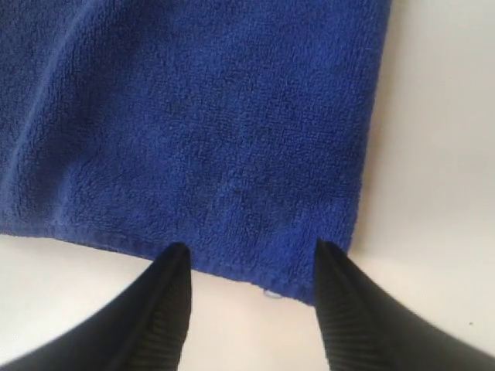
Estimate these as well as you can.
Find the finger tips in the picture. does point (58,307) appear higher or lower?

In the picture, point (58,307) appears lower than the finger tips.

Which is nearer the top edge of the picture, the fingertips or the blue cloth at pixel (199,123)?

The blue cloth at pixel (199,123) is closer to the top edge than the fingertips.

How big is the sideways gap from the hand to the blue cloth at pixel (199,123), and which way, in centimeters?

The TCP must translate sideways to align with the blue cloth at pixel (199,123), by 2.2 centimeters to the left.

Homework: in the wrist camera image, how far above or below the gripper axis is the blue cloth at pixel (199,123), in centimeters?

In the eye-in-hand camera, the up/down gap between the gripper's aim and the blue cloth at pixel (199,123) is 3.1 centimeters up.

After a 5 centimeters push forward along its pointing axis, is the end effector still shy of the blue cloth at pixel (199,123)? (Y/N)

Y

